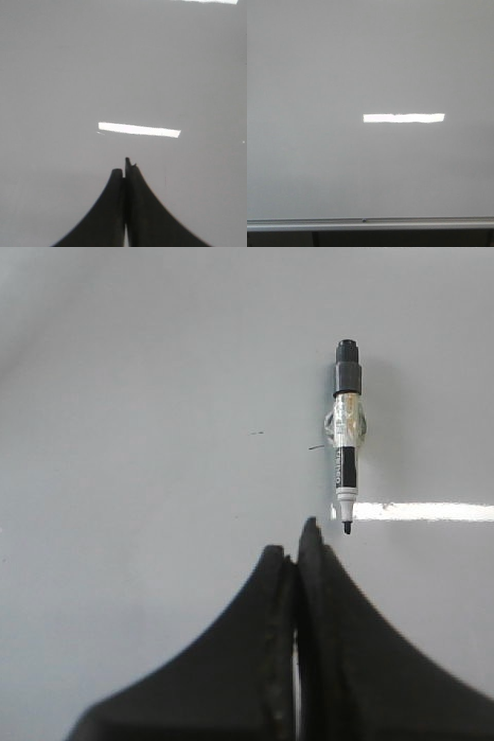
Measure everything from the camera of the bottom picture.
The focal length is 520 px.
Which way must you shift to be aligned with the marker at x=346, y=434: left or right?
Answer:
I'm going with right.
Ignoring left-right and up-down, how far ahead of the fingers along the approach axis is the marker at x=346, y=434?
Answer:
About 23.7 cm, forward only.
